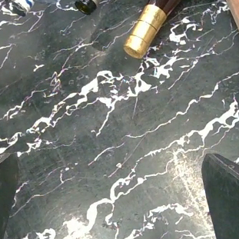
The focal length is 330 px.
* **camera-to-spot at (168, 30) distance:** 46.1cm
* **camera depth of the gold-capped dark bottle at pixel (145, 29):** 40.6cm
* **the spot at (21, 214) depth:** 41.3cm
* **farther-by the spot at (11, 81) vs the spot at (147, 179):** 6.7cm
* **range to the spot at (38, 229):** 40.5cm
